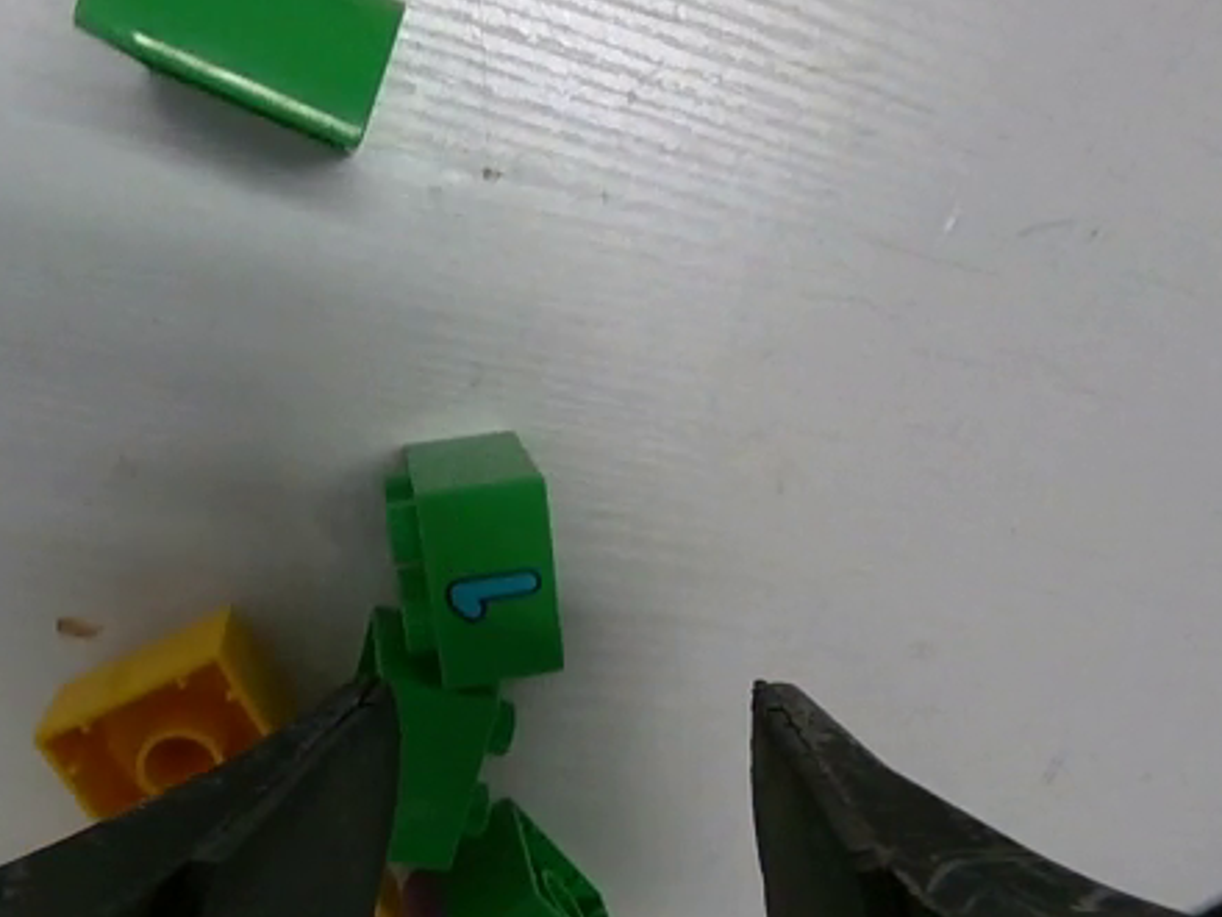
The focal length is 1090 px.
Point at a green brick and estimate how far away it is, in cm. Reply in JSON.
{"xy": [467, 501], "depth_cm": 15.8}
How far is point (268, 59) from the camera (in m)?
0.12
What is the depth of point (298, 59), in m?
0.12
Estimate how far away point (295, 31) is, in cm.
12.3
